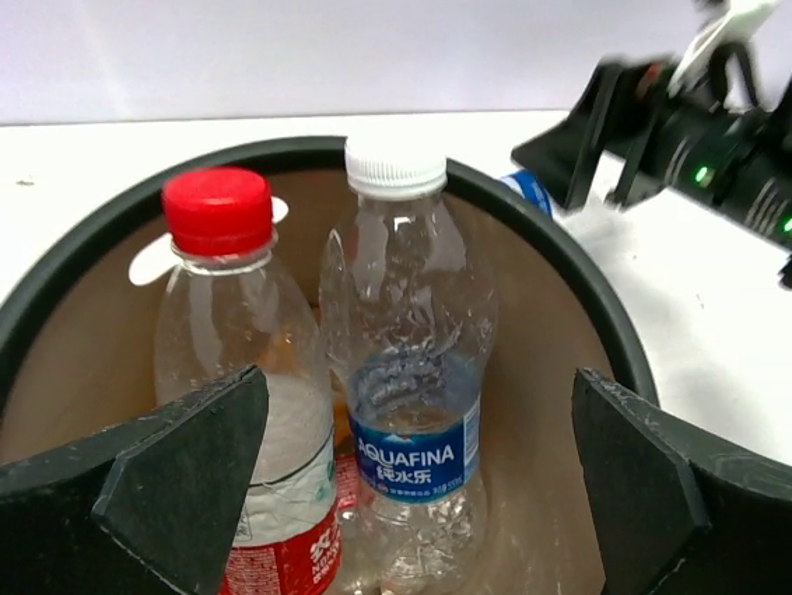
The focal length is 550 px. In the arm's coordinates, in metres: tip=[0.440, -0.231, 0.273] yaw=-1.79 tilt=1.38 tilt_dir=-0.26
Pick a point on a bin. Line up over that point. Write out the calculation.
Bin: pixel (76, 324)
Going straight down, the gripper lands at: (386, 448)
Offset right in the image ~ -0.103 m
Offset up in the image ~ 0.021 m
Image right, in the arm's axes = (cos(yaw), sin(yaw)) = (cos(-1.79), sin(-1.79)) = (-0.217, -0.976)
Image up, in the arm's axes = (-sin(yaw), cos(yaw)) = (0.976, -0.217)
Move = offset right * image right + offset up * image up = -0.103 * (-0.217, -0.976) + 0.021 * (0.976, -0.217) = (0.043, 0.096) m
Target = tip + move = (0.440, -0.231) + (0.043, 0.096) = (0.483, -0.135) m
Distance to move = sqrt(0.043**2 + 0.096**2) = 0.105 m
Lined up before the move (within 0.02 m)? 0.105 >= 0.02, so no
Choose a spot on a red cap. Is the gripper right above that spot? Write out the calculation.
Red cap: pixel (218, 209)
Going straight down, the gripper lands at: (386, 448)
Offset right in the image ~ -0.059 m
Offset up in the image ~ 0.045 m
Image right, in the arm's axes = (cos(yaw), sin(yaw)) = (cos(-1.79), sin(-1.79)) = (-0.217, -0.976)
Image up, in the arm's axes = (-sin(yaw), cos(yaw)) = (0.976, -0.217)
Move = offset right * image right + offset up * image up = -0.059 * (-0.217, -0.976) + 0.045 * (0.976, -0.217) = (0.057, 0.048) m
Target = tip + move = (0.440, -0.231) + (0.057, 0.048) = (0.497, -0.183) m
Distance to move = sqrt(0.057**2 + 0.048**2) = 0.075 m
Lined up (within 0.02 m)? 0.075 >= 0.02, so no
